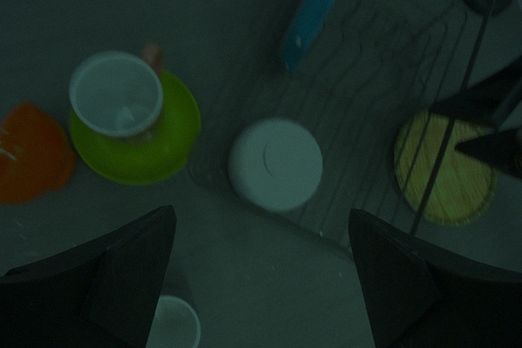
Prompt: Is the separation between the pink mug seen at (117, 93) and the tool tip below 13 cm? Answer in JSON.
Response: {"estimate": false}

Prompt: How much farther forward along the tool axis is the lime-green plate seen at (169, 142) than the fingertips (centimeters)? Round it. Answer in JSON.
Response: {"estimate_cm": 21}

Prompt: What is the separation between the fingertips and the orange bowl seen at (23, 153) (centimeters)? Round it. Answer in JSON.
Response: {"estimate_cm": 26}

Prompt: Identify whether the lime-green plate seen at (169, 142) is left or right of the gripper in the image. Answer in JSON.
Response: {"estimate": "left"}

